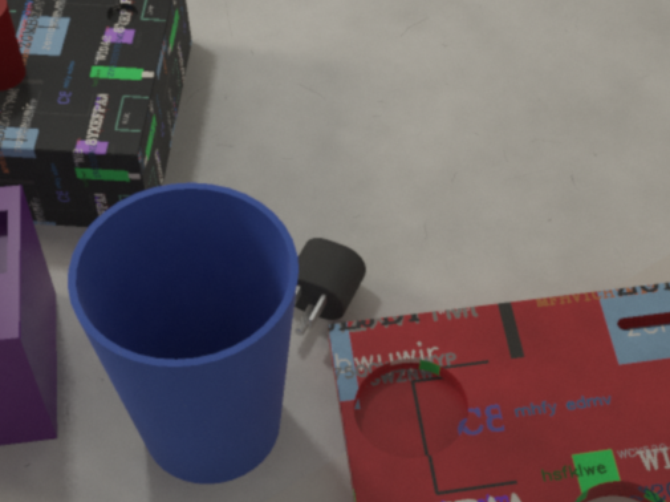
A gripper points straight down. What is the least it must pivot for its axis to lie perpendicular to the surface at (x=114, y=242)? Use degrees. around 84 degrees
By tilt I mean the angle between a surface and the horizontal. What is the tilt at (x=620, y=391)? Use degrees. around 0 degrees
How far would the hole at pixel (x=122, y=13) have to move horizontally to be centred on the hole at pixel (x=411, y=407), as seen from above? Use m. around 0.244 m
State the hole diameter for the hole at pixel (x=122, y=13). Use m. around 0.015 m
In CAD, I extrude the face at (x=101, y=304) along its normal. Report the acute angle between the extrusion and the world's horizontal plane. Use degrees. around 7 degrees
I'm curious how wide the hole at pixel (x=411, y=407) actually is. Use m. around 0.050 m
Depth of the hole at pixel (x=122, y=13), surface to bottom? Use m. around 0.004 m
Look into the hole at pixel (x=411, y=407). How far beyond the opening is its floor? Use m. around 0.008 m
